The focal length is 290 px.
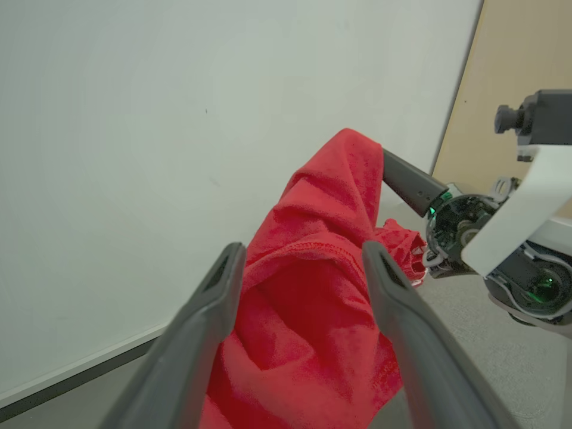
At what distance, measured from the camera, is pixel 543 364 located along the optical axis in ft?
1.36

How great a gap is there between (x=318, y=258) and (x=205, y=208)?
0.60m

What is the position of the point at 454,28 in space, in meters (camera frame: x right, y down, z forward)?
(0.652, -0.721, 1.095)

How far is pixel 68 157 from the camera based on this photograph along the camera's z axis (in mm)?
506

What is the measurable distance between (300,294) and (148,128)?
0.54 m

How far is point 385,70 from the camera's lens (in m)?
1.06

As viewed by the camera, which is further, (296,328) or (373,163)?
(373,163)

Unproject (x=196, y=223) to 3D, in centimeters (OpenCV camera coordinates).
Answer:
(-21.9, 2.2, 72.6)

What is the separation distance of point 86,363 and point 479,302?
83.3 centimetres

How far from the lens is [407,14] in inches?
41.24

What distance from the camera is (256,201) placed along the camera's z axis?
2.755 feet

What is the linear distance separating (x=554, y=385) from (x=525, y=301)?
1.249 ft

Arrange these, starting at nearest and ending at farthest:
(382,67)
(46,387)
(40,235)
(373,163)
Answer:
(373,163) → (40,235) → (46,387) → (382,67)

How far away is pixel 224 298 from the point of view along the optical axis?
8.3 centimetres

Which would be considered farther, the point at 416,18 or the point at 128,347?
the point at 416,18

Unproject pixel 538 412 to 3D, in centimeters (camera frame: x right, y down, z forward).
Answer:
(34.8, 27.3, 35.6)

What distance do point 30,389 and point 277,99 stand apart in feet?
2.80

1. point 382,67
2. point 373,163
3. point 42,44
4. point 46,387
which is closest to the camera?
point 373,163

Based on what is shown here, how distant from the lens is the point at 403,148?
1359mm

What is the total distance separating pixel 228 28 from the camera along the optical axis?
2.053 ft

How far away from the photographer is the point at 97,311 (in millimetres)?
620

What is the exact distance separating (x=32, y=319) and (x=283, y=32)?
81.8 cm

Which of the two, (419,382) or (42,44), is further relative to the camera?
(42,44)
